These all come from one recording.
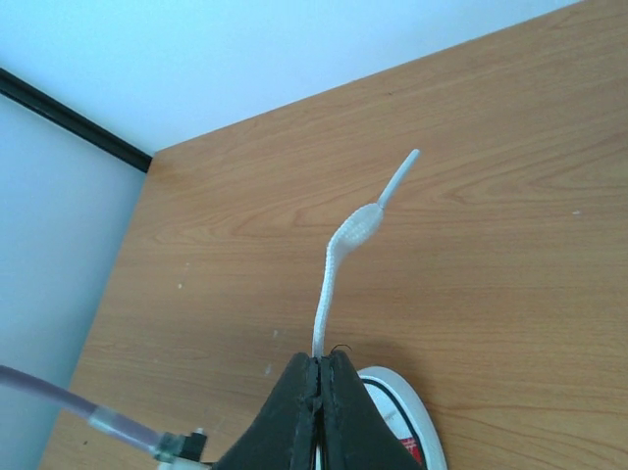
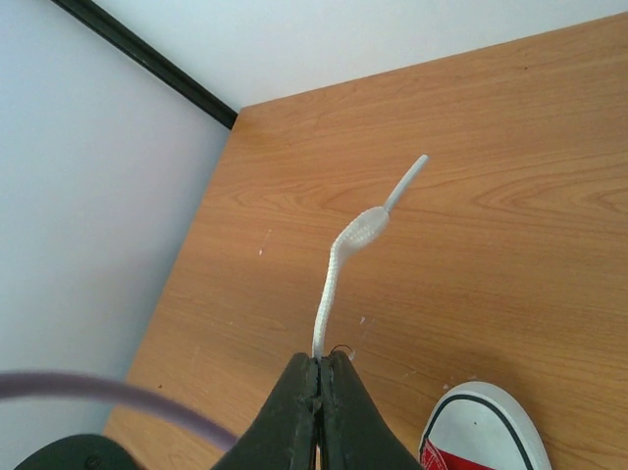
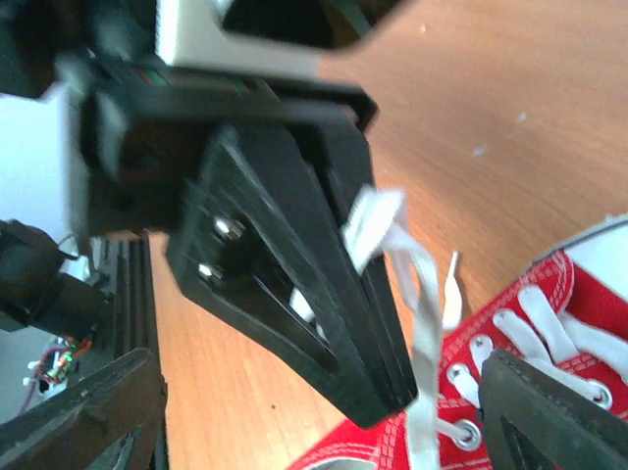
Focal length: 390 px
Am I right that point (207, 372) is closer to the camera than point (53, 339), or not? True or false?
true
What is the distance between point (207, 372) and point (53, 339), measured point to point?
about 27.6 cm
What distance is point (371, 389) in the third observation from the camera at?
about 8.6 cm
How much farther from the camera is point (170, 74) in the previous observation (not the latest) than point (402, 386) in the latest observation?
60.7 cm
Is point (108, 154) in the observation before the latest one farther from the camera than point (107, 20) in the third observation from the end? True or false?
true
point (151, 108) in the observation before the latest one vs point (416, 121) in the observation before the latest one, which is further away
point (151, 108) in the observation before the latest one
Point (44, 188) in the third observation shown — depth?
about 63.5 cm
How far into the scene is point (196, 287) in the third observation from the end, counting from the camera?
about 53.6 cm
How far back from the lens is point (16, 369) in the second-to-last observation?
about 57.5 cm
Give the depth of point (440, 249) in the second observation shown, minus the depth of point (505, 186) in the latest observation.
13.1 cm
